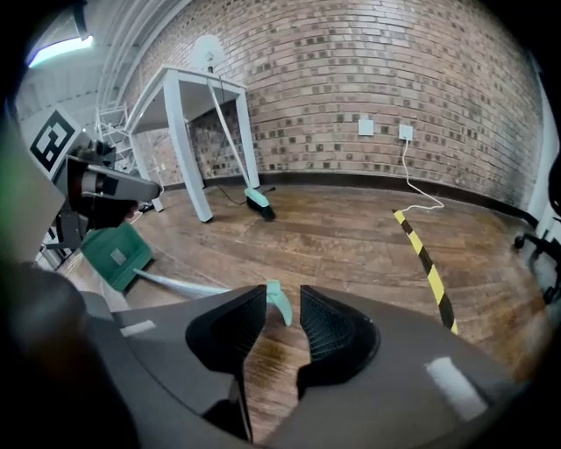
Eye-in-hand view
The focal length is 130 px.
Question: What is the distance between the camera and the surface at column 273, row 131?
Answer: Approx. 819 mm.

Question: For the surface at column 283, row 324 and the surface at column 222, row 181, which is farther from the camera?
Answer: The surface at column 222, row 181.

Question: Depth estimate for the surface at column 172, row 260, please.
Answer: Approx. 403 mm.

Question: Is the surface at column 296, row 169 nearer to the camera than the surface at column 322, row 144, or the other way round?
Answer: The surface at column 322, row 144.

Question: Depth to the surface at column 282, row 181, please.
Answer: Approx. 996 mm.

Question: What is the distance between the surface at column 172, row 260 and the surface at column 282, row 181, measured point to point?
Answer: Approx. 855 mm.

